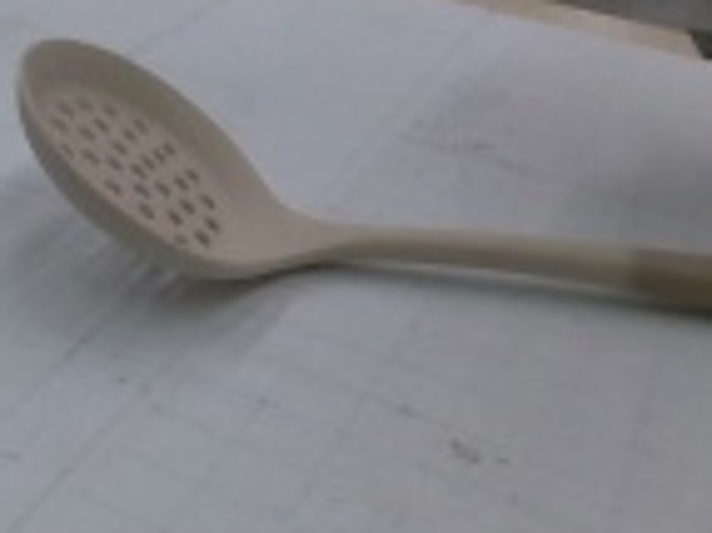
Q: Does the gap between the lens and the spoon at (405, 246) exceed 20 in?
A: no
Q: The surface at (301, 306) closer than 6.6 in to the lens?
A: no
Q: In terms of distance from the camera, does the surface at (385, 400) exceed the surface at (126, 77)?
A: no
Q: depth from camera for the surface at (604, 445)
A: 12.5 in
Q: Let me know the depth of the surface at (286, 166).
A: 17.0 in
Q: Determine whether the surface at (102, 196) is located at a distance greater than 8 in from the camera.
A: yes
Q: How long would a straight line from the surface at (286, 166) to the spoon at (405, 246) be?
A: 3.1 in
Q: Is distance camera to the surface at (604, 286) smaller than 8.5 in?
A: no
